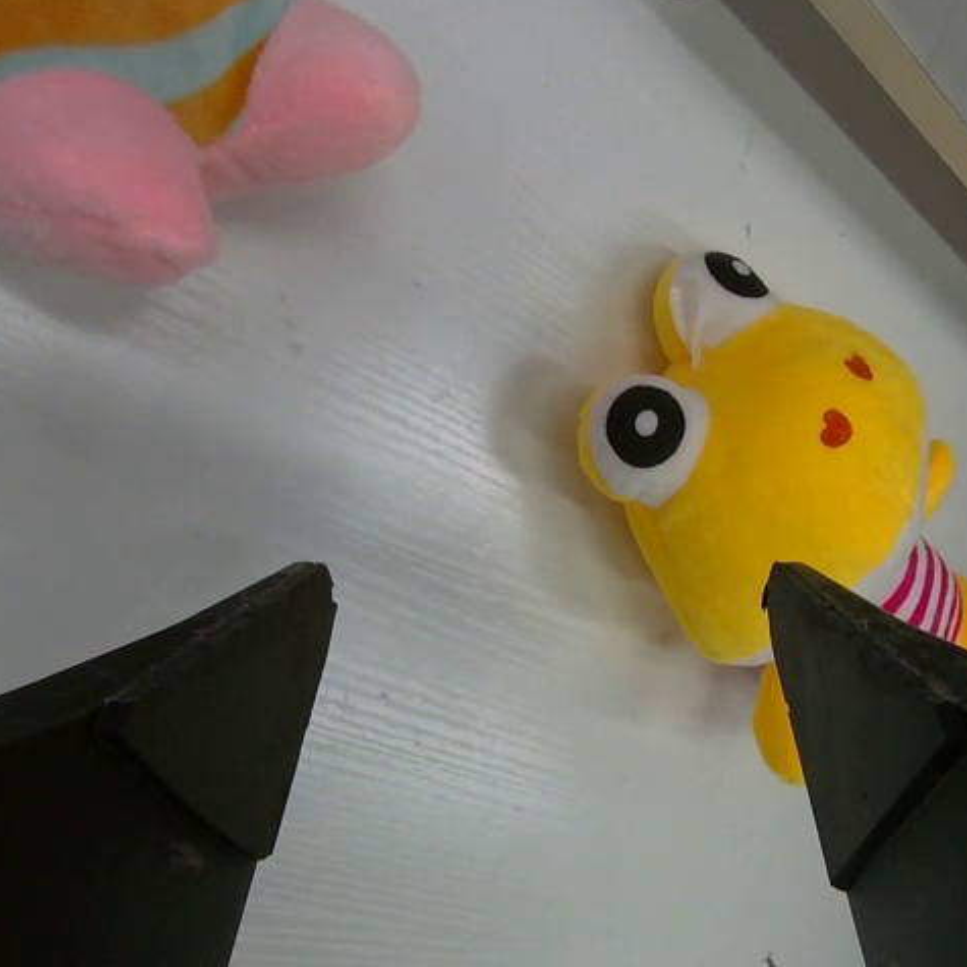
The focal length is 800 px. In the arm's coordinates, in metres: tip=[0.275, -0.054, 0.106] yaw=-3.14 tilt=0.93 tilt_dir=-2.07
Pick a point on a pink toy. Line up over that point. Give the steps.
Pink toy: at (92, 112)
Where the gripper would land: (376, 514)
Gap right in the image ≈ -0.068 m
Gap up in the image ≈ 0.078 m
Image right, in the arm's axes = (cos(yaw), sin(yaw)) = (cos(-3.14), sin(-3.14)) = (-1.000, -0.002)
Image up, in the arm's axes = (-sin(yaw), cos(yaw)) = (0.002, -1.000)
Move = gap right · image right + gap up · image up = -0.068 · (-1.000, -0.002) + 0.078 · (0.002, -1.000) = (0.068, -0.078) m
Goal = tip + move = (0.275, -0.054) + (0.068, -0.078) = (0.343, -0.132) m
Distance to move = √(0.068² + (-0.078)²) = 0.103 m
Lined up already (within 0.02 m)? 0.103 ≥ 0.02, so no
